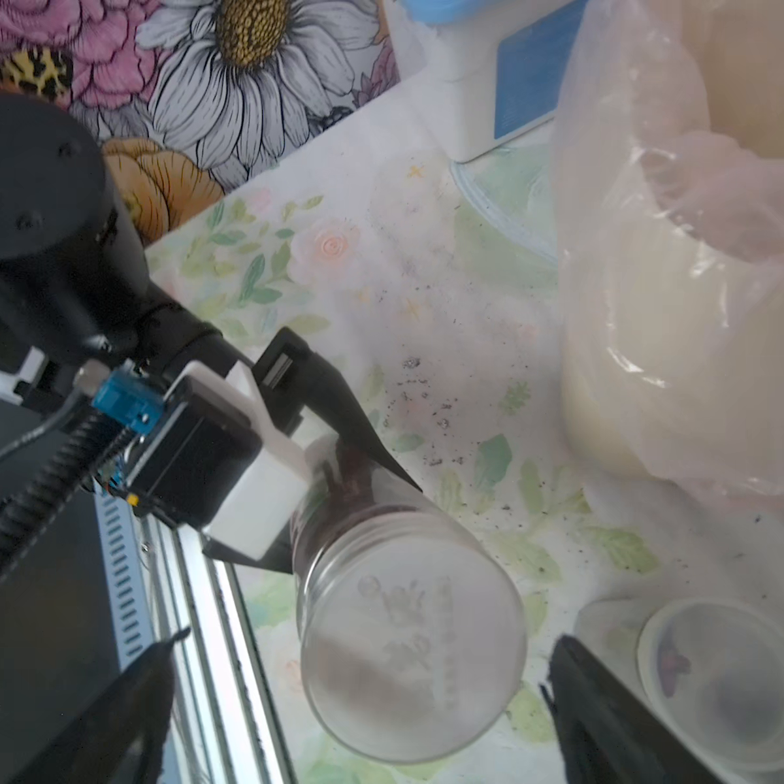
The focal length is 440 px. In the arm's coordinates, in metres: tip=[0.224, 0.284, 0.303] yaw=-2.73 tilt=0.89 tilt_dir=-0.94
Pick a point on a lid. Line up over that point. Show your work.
Lid: pixel (415, 627)
Spot straight below the gripper: (379, 653)
Offset right in the picture ≈ 0.009 m
Offset up in the picture ≈ 0.006 m
Picture right, in the arm's axes = (cos(yaw), sin(yaw)) = (cos(-2.73), sin(-2.73)) = (-0.916, -0.400)
Picture up, in the arm's axes = (-sin(yaw), cos(yaw)) = (0.400, -0.916)
Move = offset right · picture right + offset up · picture up = 0.009 · (-0.916, -0.400) + 0.006 · (0.400, -0.916) = (-0.006, -0.009) m
New position = tip + move = (0.224, 0.284) + (-0.006, -0.009) = (0.218, 0.275) m
Length of the move = √((-0.006)² + (-0.009)²) = 0.011 m
Lined up to begin with (within 0.02 m)? 0.011 < 0.02, so yes
